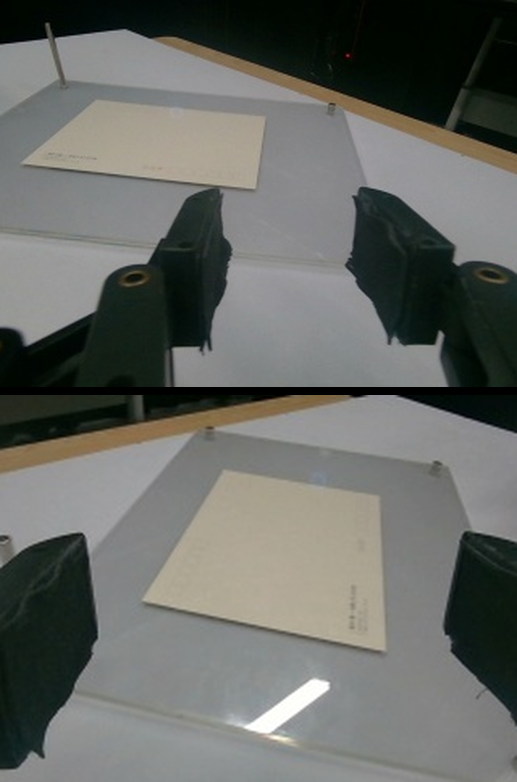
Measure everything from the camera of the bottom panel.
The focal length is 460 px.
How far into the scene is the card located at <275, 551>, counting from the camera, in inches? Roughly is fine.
12 in
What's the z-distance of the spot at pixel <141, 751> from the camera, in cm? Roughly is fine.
18 cm
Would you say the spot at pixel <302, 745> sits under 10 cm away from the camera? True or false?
false
